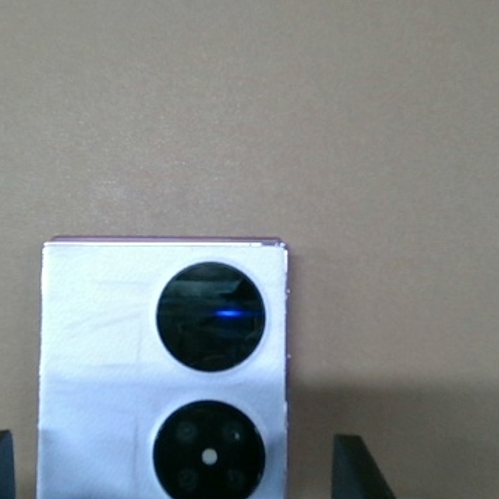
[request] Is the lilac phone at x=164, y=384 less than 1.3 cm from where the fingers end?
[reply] Nope.
